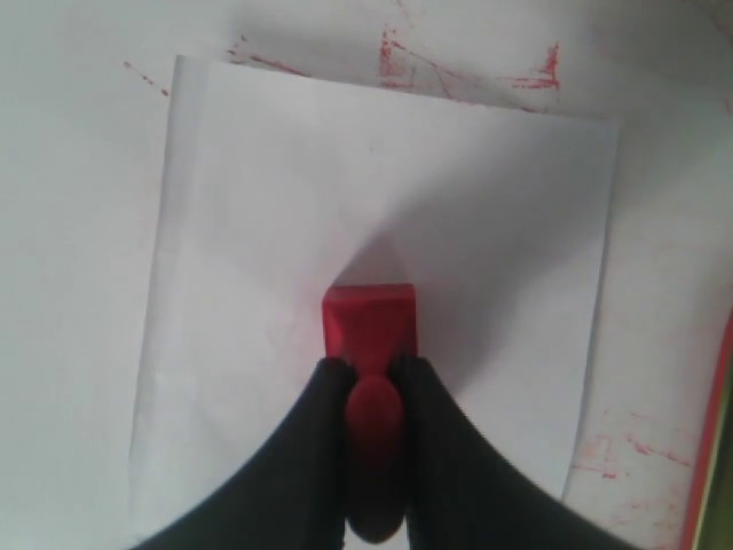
- Using depth, how far is the spot at pixel (x=39, y=45) from the spot at pixel (x=477, y=236)?
- About 10.5 cm.
- If I'm looking through this camera, how far away is the spot at pixel (x=283, y=353)?
- About 13.4 cm.
- What's the spatial distance between the spot at pixel (x=283, y=353) and the spot at pixel (x=608, y=419)?
- About 7.8 cm.
- What's the camera depth reading for the spot at pixel (x=477, y=236)?
- About 12.7 cm.
- Please report the distance between the lens and the spot at pixel (x=608, y=419).
- About 13.3 cm.
- Work out how far the spot at pixel (x=39, y=45) is from the camera's viewpoint.
- About 12.5 cm.
- I want to know how far the spot at pixel (x=150, y=465) is from the camera.
- About 14.2 cm.
- depth from camera for the spot at pixel (x=32, y=243)
- About 13.4 cm.
